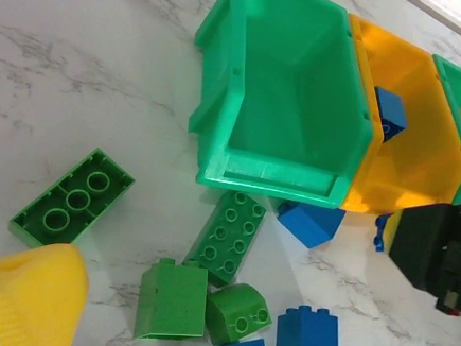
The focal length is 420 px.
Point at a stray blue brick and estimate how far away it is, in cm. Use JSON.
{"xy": [305, 332], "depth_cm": 27.6}
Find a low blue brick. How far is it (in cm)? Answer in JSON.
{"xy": [313, 224], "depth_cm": 32.2}
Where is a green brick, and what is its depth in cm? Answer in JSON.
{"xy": [72, 205], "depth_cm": 24.1}
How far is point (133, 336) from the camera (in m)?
0.24
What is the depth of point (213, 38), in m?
0.34
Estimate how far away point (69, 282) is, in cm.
8.7
